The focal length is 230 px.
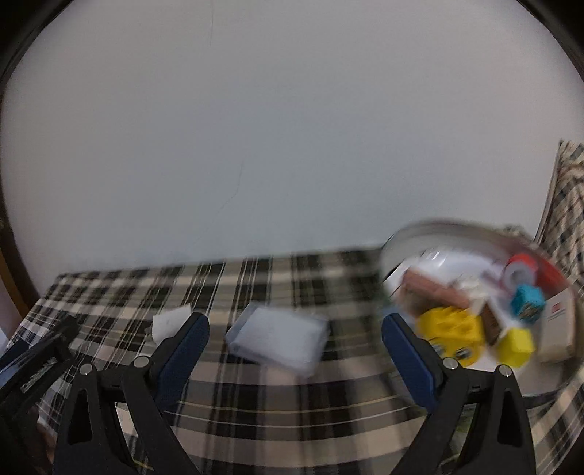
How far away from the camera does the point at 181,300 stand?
0.849 ft

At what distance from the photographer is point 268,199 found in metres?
0.306

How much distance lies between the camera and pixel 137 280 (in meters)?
0.300

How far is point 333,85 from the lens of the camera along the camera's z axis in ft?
0.755

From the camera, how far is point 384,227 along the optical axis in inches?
13.20

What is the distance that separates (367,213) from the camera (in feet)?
1.060

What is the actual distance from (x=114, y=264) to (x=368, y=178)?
1.561 feet

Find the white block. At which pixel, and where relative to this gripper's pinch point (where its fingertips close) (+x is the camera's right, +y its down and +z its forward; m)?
(170,322), offset (-0.128, 0.035, 0.068)

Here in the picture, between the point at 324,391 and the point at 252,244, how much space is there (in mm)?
236

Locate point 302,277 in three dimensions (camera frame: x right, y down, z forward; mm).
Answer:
(11, 33, 289)

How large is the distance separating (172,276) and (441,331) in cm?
34.5

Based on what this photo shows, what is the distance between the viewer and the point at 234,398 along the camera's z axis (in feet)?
0.488

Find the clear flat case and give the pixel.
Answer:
[279,340]

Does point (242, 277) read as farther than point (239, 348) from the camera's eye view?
Yes

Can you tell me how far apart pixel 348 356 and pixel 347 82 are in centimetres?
32.1

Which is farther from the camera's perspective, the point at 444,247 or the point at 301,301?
the point at 444,247

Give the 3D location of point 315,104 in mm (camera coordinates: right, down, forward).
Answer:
(27, -190, 244)

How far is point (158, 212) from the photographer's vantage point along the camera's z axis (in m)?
0.301

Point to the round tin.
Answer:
(420,234)
